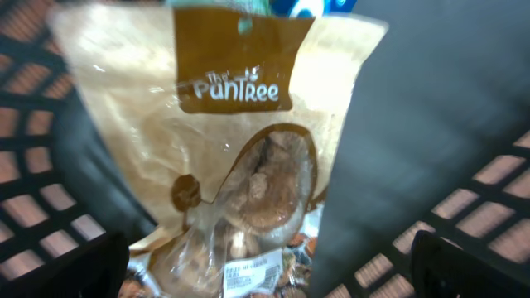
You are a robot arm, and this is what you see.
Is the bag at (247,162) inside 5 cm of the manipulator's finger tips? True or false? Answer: False.
